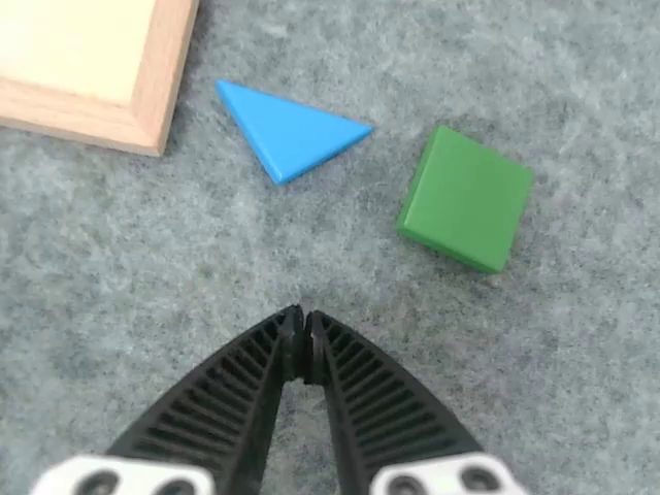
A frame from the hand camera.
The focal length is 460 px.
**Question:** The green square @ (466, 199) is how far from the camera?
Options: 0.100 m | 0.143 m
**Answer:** 0.143 m

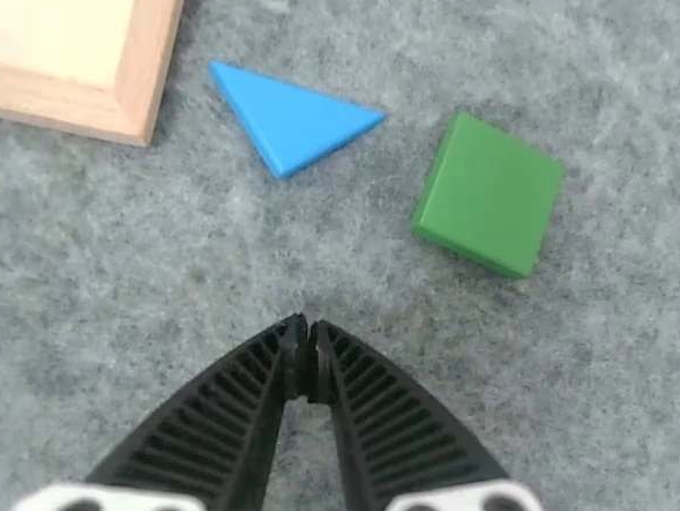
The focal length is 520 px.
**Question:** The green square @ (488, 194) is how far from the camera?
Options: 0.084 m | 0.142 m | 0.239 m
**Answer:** 0.142 m

